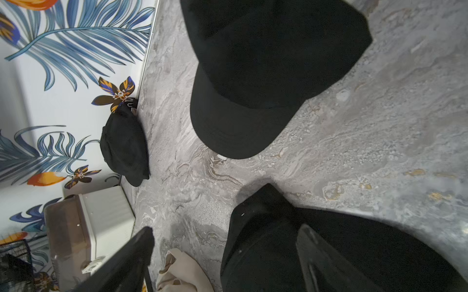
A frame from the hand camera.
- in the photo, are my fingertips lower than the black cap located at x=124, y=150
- Yes
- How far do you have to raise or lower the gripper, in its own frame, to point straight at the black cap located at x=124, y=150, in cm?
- Down by 12.0 cm
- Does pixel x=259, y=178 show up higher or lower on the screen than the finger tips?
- Higher
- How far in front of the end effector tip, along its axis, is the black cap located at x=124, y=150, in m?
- About 0.310 m
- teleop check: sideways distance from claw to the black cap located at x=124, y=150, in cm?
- Left by 27.0 cm
